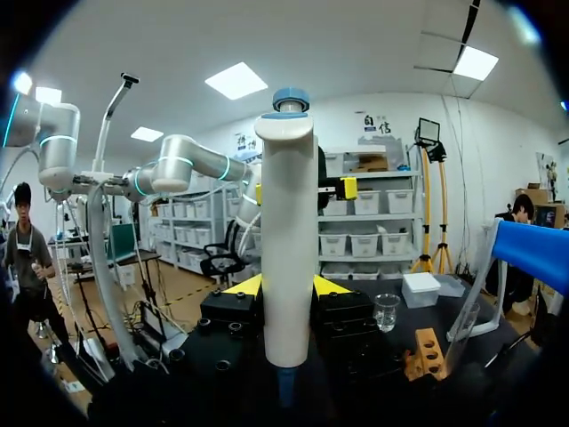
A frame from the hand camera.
point (152, 216) distance from lens (metres) = 3.32
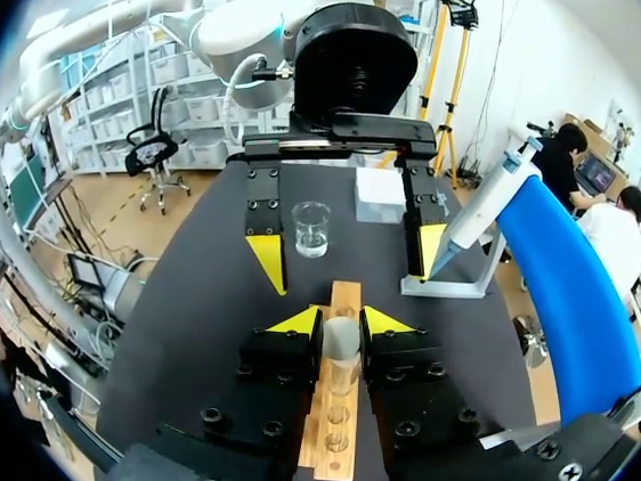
point (456, 165) distance from lens (metres) = 2.22
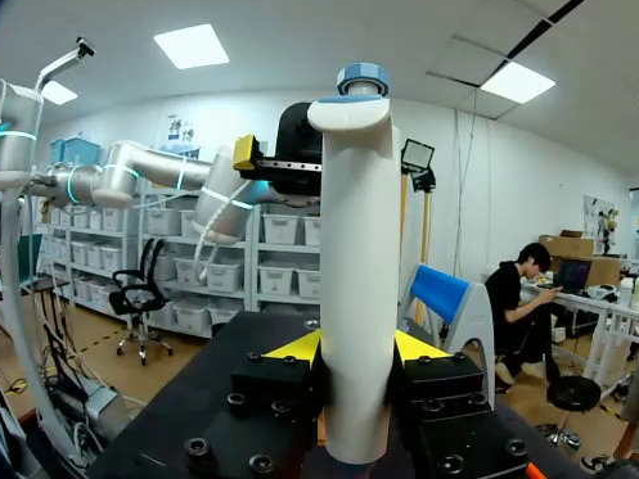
point (314, 236) distance from lens (metres) = 2.18
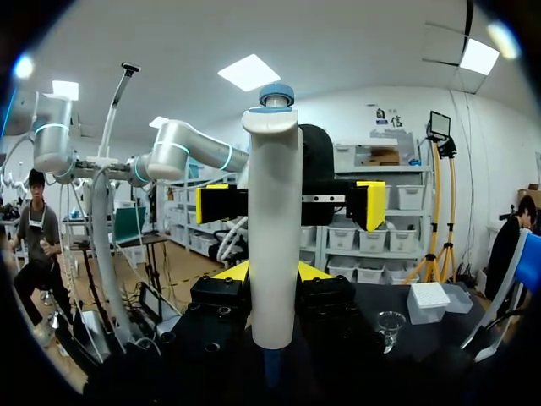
point (390, 217) distance from lens (metres) = 1.71
